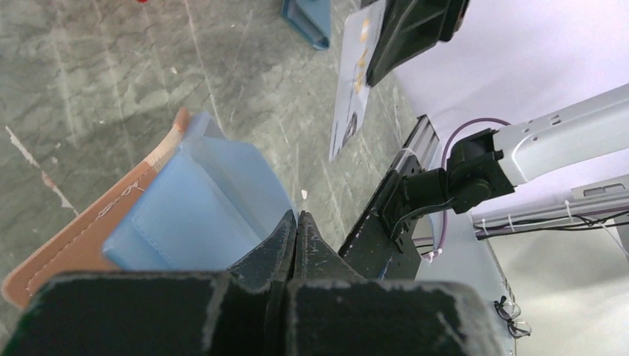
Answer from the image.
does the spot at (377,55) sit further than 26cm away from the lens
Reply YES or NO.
NO

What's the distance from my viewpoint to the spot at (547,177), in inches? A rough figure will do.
26

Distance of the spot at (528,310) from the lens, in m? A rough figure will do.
1.01

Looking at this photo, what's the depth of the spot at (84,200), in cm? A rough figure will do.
18

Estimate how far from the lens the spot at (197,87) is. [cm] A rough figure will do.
26

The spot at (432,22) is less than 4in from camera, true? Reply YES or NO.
NO

